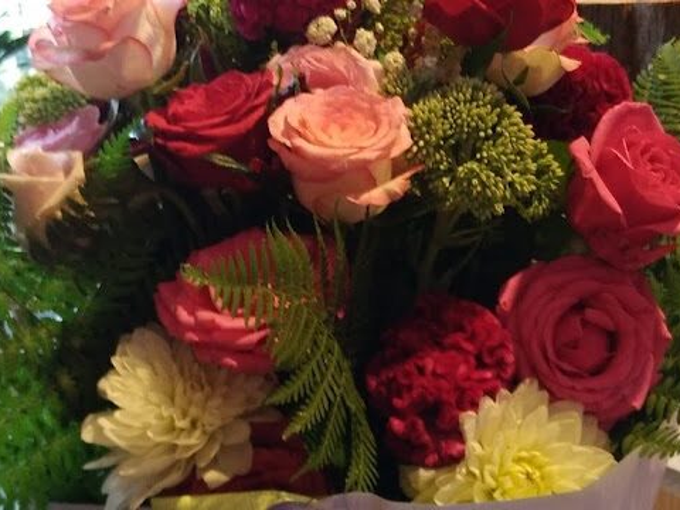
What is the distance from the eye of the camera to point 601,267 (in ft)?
1.79

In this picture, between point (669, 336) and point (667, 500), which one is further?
point (667, 500)

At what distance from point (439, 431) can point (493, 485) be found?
4cm

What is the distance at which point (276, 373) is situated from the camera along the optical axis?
1.73 ft

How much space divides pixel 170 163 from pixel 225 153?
0.03m

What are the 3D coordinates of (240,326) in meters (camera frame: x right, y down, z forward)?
(-0.05, 0.03, 0.48)

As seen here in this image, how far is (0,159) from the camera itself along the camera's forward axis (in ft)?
1.86

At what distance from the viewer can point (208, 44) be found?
60 centimetres

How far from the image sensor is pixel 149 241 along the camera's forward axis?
558mm

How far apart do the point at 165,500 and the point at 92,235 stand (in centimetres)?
15

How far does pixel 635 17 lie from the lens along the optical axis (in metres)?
1.28

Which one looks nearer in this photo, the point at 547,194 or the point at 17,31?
the point at 547,194

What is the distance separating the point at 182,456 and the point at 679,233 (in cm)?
28

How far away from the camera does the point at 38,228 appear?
0.55m

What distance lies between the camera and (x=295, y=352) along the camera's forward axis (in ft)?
1.58

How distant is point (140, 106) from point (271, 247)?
159mm

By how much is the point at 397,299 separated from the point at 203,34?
194 millimetres

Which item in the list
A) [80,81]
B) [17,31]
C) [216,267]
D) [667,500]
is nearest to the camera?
[216,267]

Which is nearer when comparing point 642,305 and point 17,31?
point 642,305

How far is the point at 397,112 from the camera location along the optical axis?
508 millimetres

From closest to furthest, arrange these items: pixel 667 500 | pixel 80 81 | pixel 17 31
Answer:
pixel 80 81, pixel 667 500, pixel 17 31

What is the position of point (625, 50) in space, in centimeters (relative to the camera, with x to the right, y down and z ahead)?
(36, -26, 129)

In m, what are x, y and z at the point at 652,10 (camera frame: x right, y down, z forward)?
(0.39, -0.30, 1.28)
